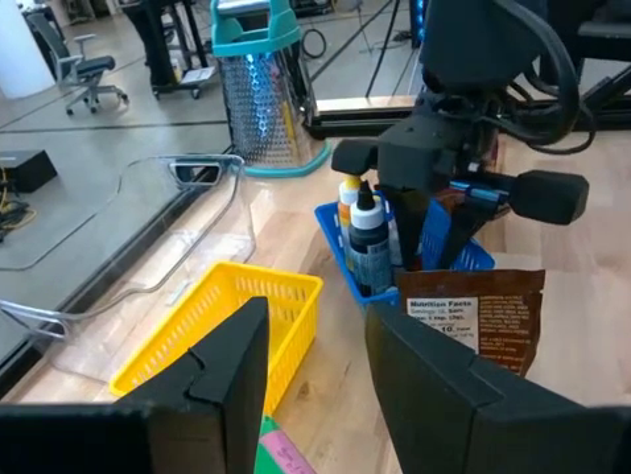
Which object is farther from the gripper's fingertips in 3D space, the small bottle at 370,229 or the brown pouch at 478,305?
The small bottle
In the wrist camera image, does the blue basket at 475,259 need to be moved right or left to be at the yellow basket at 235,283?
Left
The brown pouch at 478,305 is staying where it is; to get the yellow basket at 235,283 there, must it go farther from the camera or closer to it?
Closer
